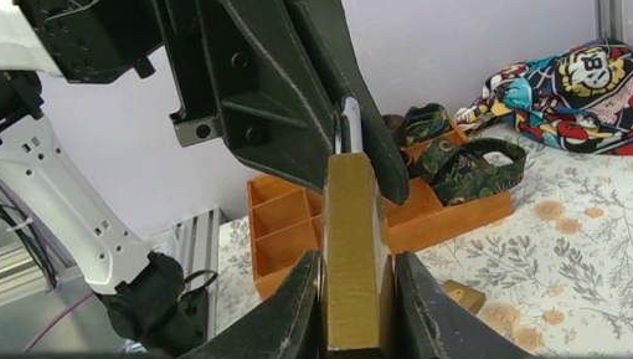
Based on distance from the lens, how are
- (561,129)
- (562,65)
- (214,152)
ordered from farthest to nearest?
(214,152), (562,65), (561,129)

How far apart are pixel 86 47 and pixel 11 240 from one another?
969mm

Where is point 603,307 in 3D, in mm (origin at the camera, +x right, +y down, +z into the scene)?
(298, 133, 527)

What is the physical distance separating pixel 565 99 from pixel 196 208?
0.62 metres

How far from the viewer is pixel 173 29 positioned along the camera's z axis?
0.687 ft

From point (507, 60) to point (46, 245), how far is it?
0.83 meters

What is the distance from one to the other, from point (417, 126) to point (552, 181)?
0.727ft

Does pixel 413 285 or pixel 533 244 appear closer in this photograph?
pixel 413 285

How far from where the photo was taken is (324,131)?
0.17 meters

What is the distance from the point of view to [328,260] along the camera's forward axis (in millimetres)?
100

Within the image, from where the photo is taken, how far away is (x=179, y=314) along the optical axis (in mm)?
666

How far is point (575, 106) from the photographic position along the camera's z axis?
744 mm

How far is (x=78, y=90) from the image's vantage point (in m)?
0.82

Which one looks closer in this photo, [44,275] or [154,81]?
[154,81]

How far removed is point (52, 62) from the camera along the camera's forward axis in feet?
1.15

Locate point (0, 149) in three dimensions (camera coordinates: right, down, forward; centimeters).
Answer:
(-27.6, -2.6, 49.8)

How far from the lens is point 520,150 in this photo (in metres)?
0.67

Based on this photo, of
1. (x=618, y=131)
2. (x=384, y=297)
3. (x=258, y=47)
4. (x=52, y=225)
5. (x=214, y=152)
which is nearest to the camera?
(x=384, y=297)

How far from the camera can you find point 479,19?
2.745 ft

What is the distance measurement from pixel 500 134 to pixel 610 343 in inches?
16.29

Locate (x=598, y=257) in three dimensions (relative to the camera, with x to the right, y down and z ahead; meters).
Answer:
(0.321, 0.089, 0.580)

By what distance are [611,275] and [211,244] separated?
1.900 ft

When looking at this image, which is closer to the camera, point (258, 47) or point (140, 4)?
point (258, 47)
